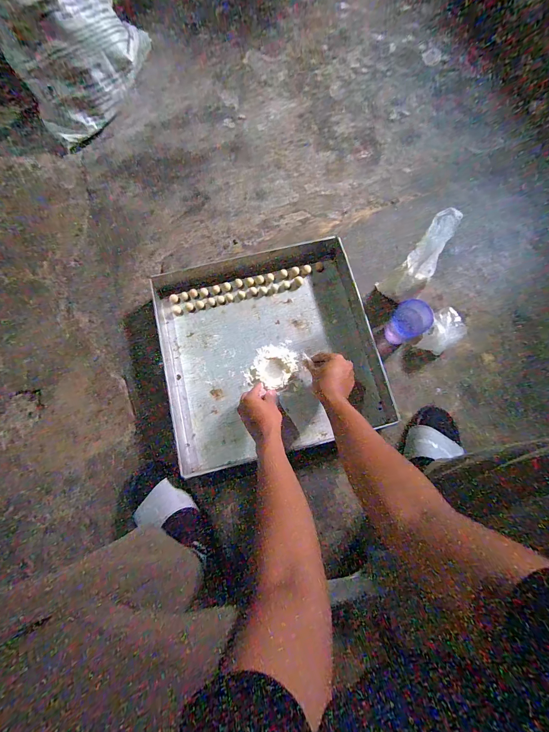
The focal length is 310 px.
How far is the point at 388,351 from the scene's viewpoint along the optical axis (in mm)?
697

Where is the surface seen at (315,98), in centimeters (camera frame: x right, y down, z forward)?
(11.9, -77.1, 89.2)

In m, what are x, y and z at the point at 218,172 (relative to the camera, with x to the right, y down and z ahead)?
(-0.149, -0.518, 0.825)

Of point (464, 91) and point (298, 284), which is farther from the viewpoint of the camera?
point (464, 91)

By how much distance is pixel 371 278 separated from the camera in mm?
749

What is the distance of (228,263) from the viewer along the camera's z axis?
2.518ft

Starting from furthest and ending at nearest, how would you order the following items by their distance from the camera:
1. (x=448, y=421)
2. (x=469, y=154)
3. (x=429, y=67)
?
(x=429, y=67) → (x=469, y=154) → (x=448, y=421)

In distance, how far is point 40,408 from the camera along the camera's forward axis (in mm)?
707

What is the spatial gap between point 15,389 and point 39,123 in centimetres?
71.2

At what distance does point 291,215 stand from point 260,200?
0.09m

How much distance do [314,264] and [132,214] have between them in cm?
49.4

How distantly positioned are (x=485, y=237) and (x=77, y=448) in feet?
3.51

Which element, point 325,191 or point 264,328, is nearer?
point 264,328

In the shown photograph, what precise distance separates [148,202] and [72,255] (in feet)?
0.78

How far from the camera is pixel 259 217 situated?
0.80 metres

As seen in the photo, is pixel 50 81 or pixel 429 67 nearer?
pixel 50 81

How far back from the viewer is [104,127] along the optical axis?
835 millimetres

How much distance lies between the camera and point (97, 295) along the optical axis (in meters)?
0.76

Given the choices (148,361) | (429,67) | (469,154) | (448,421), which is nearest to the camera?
(448,421)

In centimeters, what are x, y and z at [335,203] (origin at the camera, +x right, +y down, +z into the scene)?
(16.0, -42.7, 81.2)

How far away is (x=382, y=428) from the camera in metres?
0.67

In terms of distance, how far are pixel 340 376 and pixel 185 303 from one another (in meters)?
0.41

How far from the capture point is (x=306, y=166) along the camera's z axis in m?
0.83
